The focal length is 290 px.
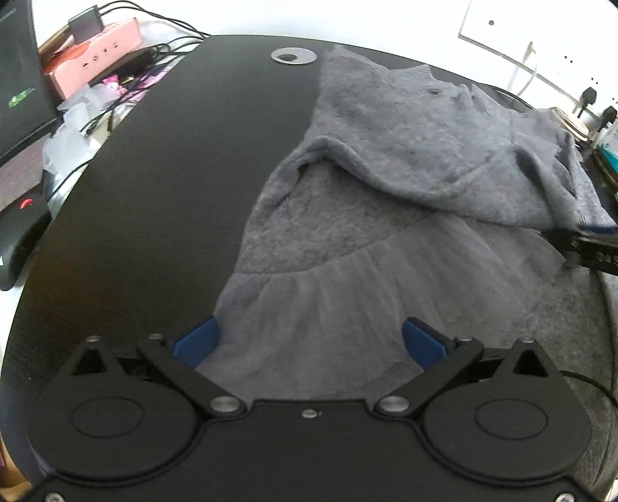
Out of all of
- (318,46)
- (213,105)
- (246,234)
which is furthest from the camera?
(318,46)

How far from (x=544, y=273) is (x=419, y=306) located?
0.128m

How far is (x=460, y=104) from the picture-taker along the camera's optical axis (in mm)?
270

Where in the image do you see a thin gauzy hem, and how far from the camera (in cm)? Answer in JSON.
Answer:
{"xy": [327, 294], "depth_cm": 15.3}

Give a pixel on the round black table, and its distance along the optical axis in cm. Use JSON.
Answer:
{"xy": [174, 173], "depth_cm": 18.9}

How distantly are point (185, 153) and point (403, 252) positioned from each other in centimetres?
17.6

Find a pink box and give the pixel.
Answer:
[92, 66]

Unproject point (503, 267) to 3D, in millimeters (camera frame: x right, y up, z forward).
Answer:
(140, -12, 170)

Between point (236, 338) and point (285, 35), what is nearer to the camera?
point (236, 338)

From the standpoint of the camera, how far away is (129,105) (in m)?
0.273

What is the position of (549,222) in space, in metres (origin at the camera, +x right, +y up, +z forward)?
(0.218, 0.027, 0.190)

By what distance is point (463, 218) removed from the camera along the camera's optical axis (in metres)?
0.187

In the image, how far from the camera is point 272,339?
0.139 m

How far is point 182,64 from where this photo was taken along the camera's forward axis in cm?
28.3

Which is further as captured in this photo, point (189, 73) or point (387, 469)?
point (189, 73)

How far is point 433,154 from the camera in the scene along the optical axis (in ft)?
0.672

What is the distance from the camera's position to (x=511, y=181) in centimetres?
20.0

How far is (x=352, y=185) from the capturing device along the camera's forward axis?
0.191 m

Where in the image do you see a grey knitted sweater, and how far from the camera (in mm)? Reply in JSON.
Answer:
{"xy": [406, 155], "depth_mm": 204}

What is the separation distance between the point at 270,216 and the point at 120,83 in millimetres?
370

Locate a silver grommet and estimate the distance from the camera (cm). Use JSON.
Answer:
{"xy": [294, 56], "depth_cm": 29.7}
